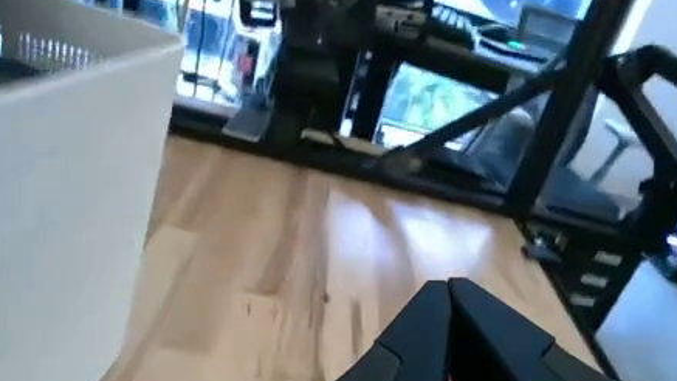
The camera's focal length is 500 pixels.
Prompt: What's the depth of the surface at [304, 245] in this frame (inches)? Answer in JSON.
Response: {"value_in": 21.7}

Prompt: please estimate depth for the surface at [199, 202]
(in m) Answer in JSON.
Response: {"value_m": 0.576}

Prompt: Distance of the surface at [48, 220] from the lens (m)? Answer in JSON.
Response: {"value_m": 0.205}

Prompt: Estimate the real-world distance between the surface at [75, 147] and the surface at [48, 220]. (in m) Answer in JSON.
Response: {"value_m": 0.030}

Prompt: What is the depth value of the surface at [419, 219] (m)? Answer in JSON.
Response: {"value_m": 0.685}

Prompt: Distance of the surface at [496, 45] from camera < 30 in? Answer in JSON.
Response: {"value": false}

